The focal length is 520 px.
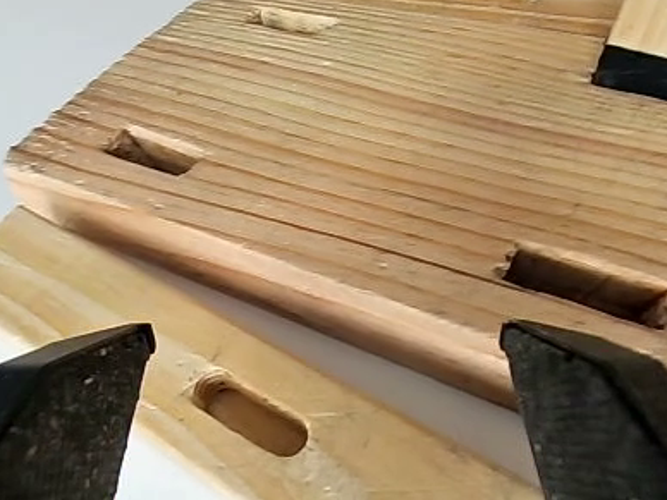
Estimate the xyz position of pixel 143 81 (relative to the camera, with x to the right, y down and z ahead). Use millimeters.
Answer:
(-71, -62, 197)

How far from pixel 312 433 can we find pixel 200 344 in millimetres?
39

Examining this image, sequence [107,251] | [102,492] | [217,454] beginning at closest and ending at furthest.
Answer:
[102,492]
[217,454]
[107,251]

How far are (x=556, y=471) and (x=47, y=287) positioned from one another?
140 mm

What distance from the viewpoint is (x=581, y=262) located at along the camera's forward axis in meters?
0.131

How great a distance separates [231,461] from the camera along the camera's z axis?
0.365 feet

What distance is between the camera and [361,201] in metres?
0.149

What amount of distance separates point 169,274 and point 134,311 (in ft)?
0.078

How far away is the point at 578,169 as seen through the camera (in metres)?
0.152

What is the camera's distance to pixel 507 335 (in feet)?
0.305

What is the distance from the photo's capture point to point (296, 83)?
192 millimetres

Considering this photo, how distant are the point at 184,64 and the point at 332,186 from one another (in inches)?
3.60

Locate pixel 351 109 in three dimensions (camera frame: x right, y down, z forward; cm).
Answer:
(0.6, -4.6, 17.9)

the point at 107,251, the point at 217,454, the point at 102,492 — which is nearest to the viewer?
the point at 102,492

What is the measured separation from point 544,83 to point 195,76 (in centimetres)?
12.2

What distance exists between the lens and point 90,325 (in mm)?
139

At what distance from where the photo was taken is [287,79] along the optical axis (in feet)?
0.636

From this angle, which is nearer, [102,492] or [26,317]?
[102,492]

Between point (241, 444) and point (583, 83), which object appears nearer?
point (241, 444)

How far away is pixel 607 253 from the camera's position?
132mm

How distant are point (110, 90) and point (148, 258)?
0.234 feet

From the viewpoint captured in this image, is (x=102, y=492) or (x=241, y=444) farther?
(x=241, y=444)

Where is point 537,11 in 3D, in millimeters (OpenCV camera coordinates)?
(78, -91, 216)
